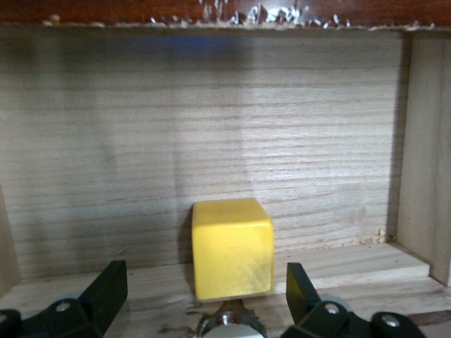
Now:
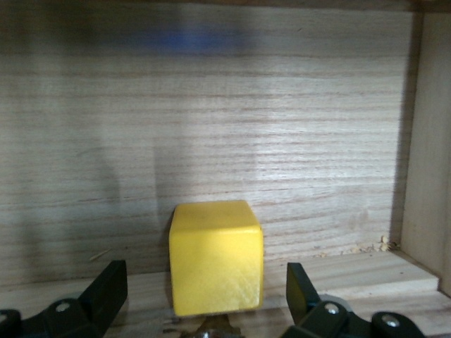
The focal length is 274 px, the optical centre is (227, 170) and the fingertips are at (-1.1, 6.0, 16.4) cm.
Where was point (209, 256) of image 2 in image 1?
[226, 247]
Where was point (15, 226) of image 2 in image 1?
[51, 223]
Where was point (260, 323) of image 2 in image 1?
[271, 306]
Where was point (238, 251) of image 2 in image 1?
[252, 242]
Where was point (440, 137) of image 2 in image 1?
[429, 139]
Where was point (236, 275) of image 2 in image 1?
[250, 263]
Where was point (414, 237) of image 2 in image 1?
[408, 229]
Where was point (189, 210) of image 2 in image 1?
[206, 207]
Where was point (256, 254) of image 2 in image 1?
[268, 245]
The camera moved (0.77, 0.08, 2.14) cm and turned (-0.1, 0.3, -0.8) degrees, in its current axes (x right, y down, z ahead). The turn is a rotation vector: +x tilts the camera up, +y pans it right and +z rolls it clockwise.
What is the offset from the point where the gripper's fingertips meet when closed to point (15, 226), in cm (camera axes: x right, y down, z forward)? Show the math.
Same point in image 1: (51, 223)
Lens distortion: small
With the camera's turn undone = (51, 223) rotated by (0.1, -0.3, 0.8) degrees = (48, 220)
Parallax in x = 48 - 15 = 33 px
Pixels from centre = 48 - 227 = -179 px
Depth = (focal length × move right - pixels from centre × move ahead) / parallax = (274 × 0.77 - (-179) × 2.14) / 33 = (210.98 - (-383.06)) / 33 = 594.04 / 33 = 18.0 cm
Right of the camera ≈ -14.1 cm
Down from the camera ≈ 3.8 cm
Offset = (right, down, depth) - fingertips = (-14.1, 3.8, 18.0) - (-1.1, 6.0, 16.4) = (-13.0, -2.2, 1.6) cm
If I closed now, would that point be between the fingertips? no
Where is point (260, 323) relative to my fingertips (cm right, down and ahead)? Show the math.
Same point in image 1: (271, 306)
Lens distortion: small
With the camera's turn undone = (271, 306) rotated by (0.1, -0.3, 0.8) degrees = (268, 306)
Parallax in y = 306 - 323 = -17 px
Pixels from centre = 306 - 170 = 136 px
Depth = (focal length × move down - pixels from centre × move ahead) / parallax = (274 × 0.08 - 136 × 2.14) / (-17) = (21.92 - 291.04) / (-17) = -269.12 / (-17) = 15.8 cm
Right of the camera ≈ 1.9 cm
Down from the camera ≈ 9.0 cm
Offset = (right, down, depth) - fingertips = (1.9, 9.0, 15.8) - (-1.1, 6.0, 16.4) = (3.0, 3.0, -0.6) cm
If I closed now, would that point be between the fingertips? no
